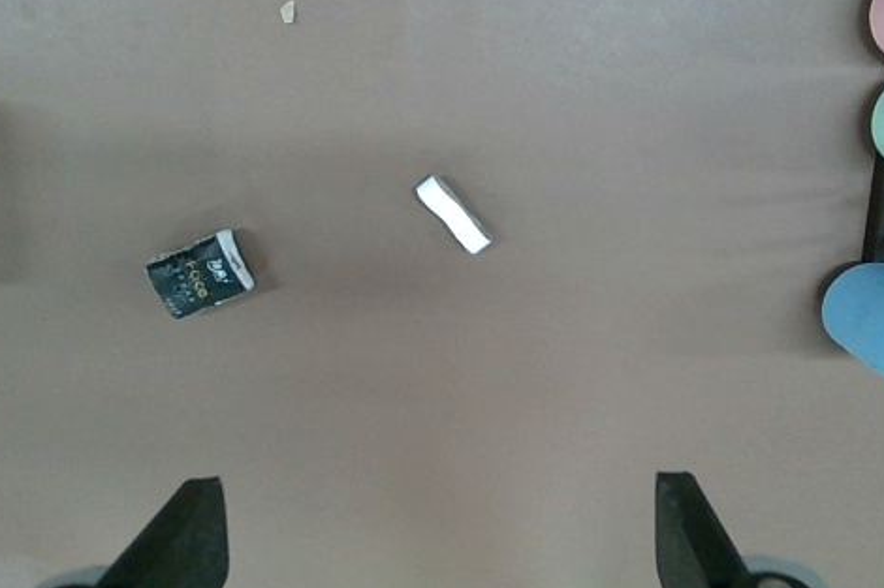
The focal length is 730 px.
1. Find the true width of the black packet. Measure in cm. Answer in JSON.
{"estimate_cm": 5.0}
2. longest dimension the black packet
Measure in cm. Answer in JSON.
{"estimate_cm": 7.6}
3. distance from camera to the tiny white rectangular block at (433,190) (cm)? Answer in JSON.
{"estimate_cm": 58.4}
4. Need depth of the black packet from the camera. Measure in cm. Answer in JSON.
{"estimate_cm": 58.7}
